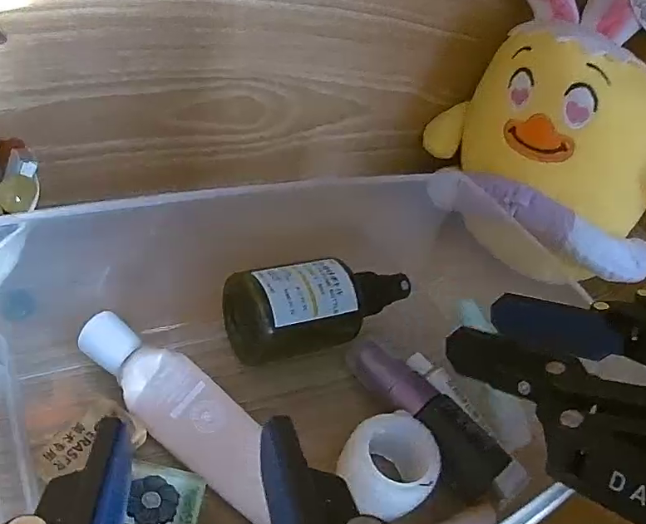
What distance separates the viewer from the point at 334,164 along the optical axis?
0.368m

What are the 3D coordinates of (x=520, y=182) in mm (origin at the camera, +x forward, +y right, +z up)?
(296, 124, 49)

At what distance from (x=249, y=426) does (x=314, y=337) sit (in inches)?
1.98

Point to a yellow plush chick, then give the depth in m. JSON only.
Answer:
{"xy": [563, 158], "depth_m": 0.285}

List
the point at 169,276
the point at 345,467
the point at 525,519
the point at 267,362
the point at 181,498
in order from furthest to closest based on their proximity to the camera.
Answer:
the point at 267,362, the point at 169,276, the point at 345,467, the point at 181,498, the point at 525,519

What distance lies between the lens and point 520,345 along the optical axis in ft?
0.563

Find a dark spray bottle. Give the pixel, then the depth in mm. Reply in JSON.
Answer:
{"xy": [297, 309], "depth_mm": 207}

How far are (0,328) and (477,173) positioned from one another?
28.1 centimetres

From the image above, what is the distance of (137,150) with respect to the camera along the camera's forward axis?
27.9 centimetres

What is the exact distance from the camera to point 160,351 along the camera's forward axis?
192 mm

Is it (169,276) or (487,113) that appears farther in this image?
(487,113)

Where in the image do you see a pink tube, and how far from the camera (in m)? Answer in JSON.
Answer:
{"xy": [189, 416], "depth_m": 0.179}

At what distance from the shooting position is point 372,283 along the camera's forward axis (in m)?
0.245

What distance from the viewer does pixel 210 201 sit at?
0.194 m

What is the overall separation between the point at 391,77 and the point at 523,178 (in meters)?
0.115

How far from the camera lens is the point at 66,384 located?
0.609ft

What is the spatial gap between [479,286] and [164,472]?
191 millimetres

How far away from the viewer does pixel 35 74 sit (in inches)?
8.63

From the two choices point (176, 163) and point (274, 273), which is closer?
point (274, 273)

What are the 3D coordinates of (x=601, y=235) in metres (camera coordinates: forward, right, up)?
(0.272, 0.168, 0.019)
